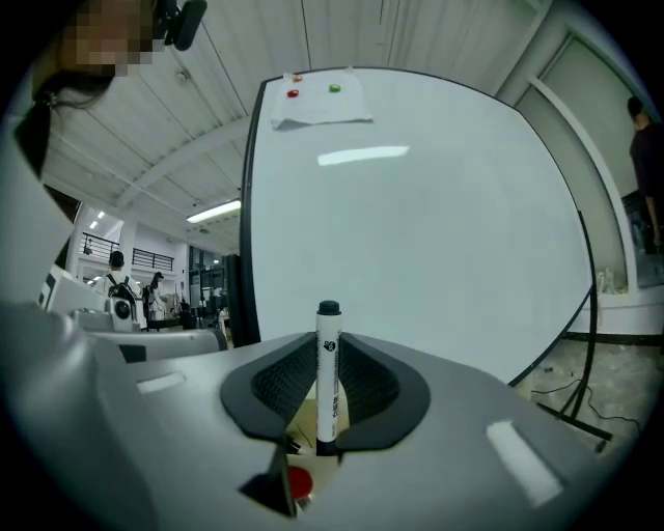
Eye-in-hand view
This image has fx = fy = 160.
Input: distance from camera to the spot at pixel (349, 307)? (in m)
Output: 0.183
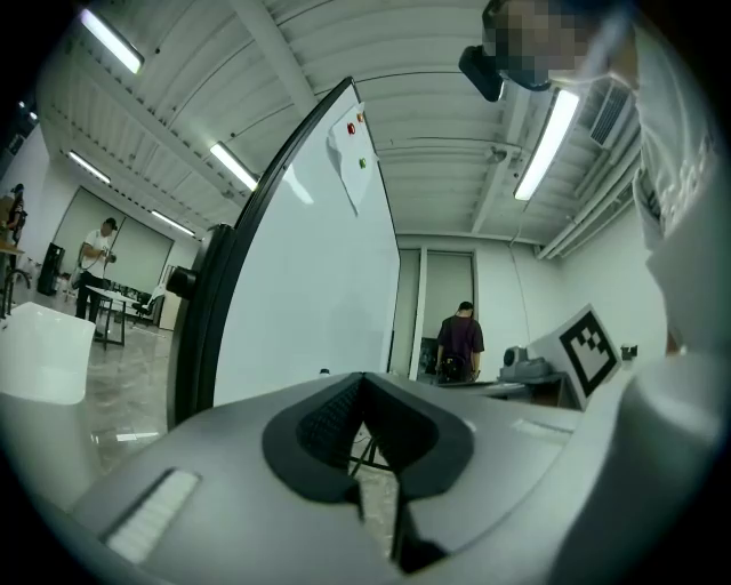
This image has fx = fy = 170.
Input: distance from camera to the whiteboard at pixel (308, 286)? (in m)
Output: 0.252
